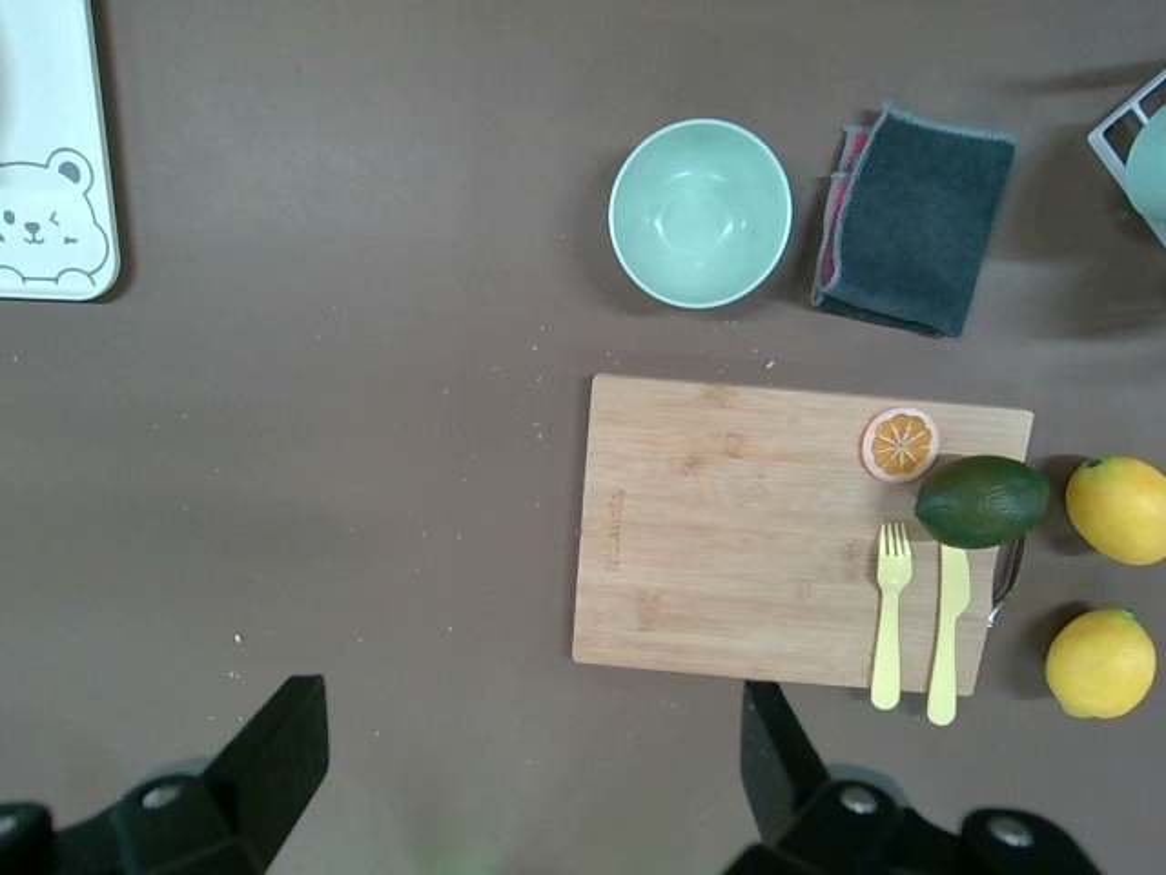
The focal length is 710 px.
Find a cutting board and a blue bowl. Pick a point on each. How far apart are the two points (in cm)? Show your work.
Cutting board: at (735, 509), depth: about 54.4 cm
Blue bowl: at (702, 205), depth: about 49.8 cm
Difference across the image: about 22.2 cm
Depth difference = 54.4 - 49.8 = 4.6 cm
Straight-line distance = sqrt(difference across the image^2 + depth difference^2) = sqrt(22.2^2 + 4.6^2) = 22.7 cm
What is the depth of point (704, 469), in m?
0.539
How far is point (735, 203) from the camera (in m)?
0.491
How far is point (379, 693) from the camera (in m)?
0.612
